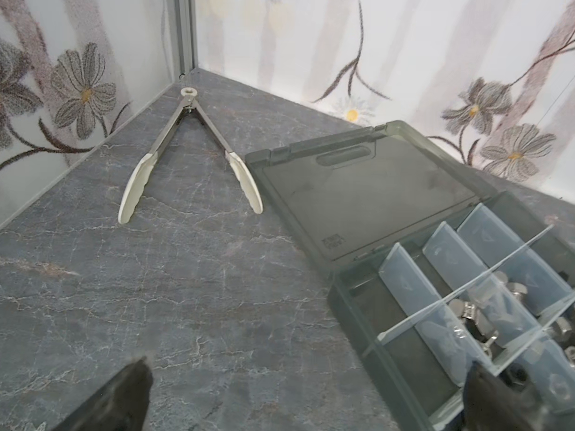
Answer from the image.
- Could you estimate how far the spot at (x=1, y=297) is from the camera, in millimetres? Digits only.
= 286
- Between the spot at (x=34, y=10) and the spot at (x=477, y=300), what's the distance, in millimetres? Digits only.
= 534
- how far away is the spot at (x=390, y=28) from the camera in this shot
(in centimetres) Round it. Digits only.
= 45
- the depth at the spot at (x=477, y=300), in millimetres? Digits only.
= 328
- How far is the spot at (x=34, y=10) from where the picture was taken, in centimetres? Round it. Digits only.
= 32
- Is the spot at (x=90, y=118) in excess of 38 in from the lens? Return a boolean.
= False
